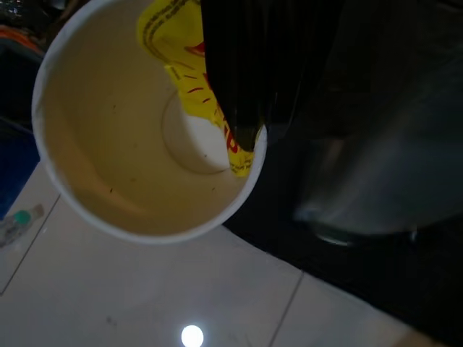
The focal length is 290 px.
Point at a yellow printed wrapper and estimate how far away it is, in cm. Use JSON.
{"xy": [169, 30], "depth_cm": 8.4}
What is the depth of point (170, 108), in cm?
16.9
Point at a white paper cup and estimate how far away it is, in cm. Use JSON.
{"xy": [105, 181], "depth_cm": 12.8}
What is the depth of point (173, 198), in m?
0.15
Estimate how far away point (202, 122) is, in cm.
16.9
